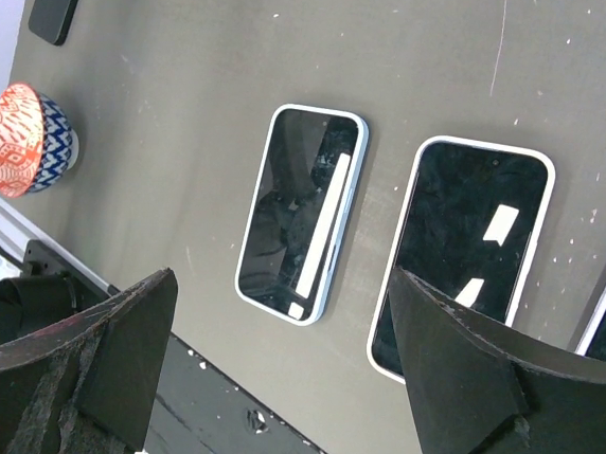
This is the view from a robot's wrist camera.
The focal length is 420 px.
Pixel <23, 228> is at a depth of 508 mm.
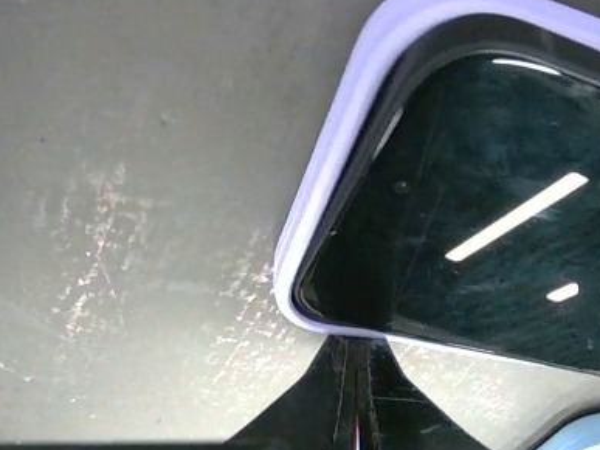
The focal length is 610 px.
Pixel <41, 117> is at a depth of 102 mm.
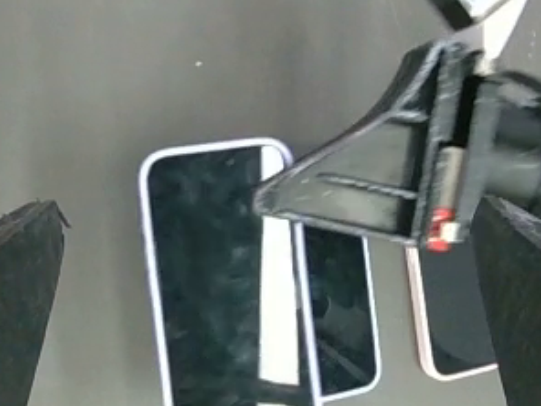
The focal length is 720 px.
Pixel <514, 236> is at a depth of 125 mm.
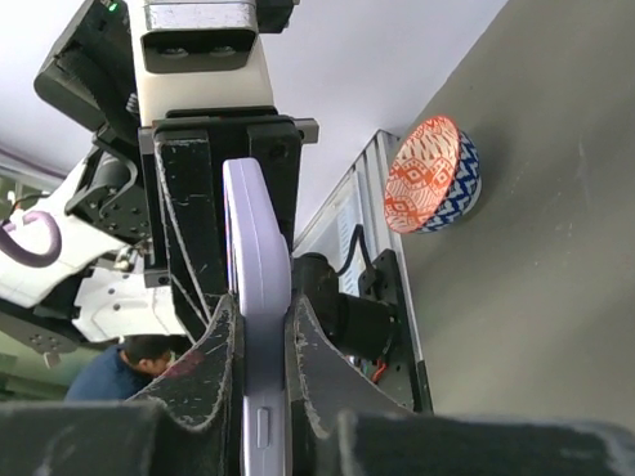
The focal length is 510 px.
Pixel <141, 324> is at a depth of 490 mm.
